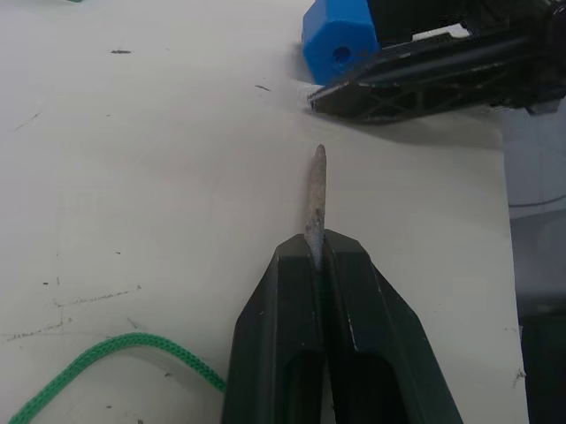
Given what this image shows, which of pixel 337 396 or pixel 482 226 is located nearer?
pixel 337 396

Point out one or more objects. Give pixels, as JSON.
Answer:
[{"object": "lace", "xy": [313, 199]}]

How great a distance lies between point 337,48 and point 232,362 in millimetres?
117

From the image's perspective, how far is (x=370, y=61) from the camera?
12.0cm

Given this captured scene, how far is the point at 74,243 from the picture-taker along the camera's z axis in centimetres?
9.6

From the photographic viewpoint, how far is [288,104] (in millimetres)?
139

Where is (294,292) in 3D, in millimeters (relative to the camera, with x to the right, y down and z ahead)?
(2, 16, 66)

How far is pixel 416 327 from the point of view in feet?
0.21

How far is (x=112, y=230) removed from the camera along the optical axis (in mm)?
99

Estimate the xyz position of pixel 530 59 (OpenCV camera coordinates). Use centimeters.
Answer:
(8.0, -5.0, 11.2)

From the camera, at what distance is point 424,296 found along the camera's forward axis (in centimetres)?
9.8

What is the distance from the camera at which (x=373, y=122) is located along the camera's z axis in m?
0.14

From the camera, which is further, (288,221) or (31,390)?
(288,221)

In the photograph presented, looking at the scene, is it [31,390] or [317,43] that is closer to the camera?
[31,390]

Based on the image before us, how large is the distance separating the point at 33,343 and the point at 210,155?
7.2 centimetres

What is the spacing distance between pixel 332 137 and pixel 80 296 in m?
0.10

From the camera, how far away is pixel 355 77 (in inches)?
4.73

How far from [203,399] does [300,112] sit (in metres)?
0.10
